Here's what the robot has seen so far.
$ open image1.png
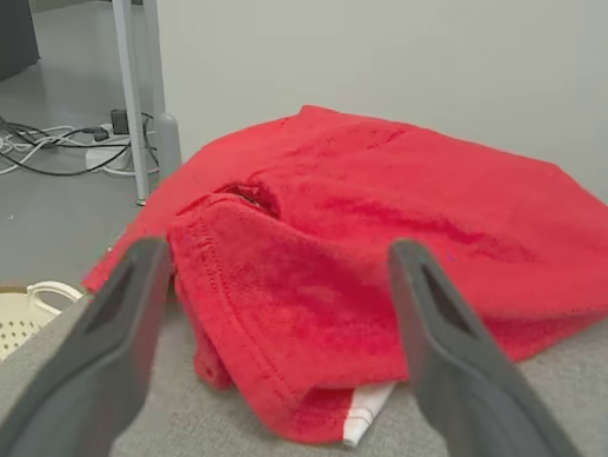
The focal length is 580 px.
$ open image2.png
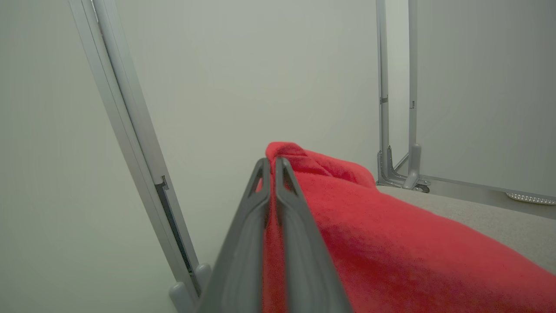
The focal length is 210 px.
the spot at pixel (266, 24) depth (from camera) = 552mm
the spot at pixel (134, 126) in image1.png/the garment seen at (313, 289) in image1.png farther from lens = the spot at pixel (134, 126) in image1.png
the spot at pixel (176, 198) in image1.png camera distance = 313mm
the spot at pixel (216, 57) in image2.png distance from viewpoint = 480mm
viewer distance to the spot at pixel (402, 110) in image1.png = 770mm
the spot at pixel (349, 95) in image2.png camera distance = 835mm
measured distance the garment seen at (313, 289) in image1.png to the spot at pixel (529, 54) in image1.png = 538mm
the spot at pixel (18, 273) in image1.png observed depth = 1002mm
